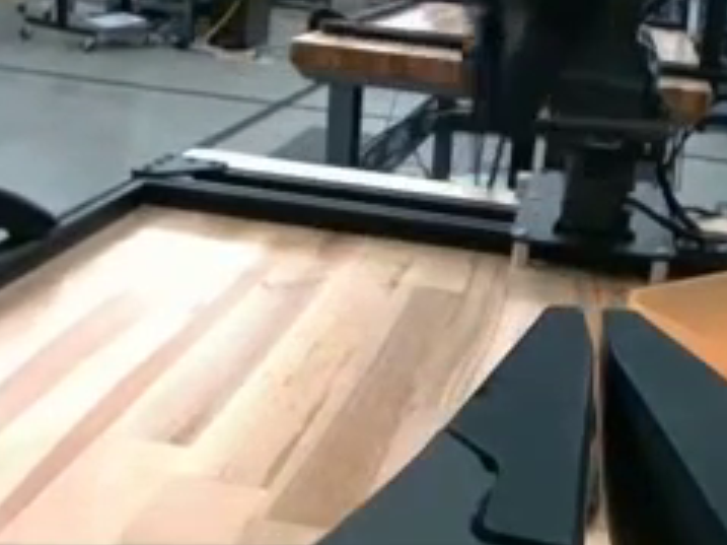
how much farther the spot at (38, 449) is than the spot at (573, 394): 15.4 in.
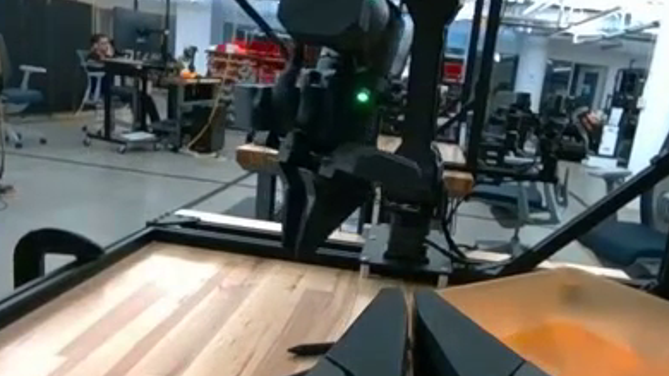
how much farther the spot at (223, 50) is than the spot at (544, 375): 194.4 in.
